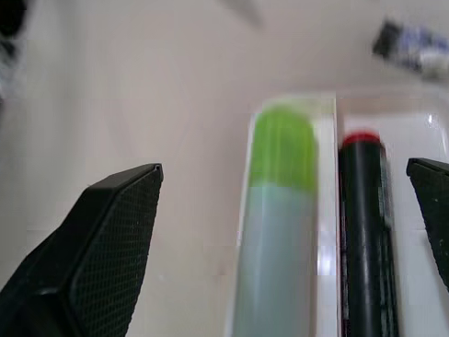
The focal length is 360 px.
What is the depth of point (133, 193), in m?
0.08
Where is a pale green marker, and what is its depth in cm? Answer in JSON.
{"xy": [273, 319], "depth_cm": 13.3}
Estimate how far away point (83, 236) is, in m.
0.06
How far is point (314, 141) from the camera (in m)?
0.17
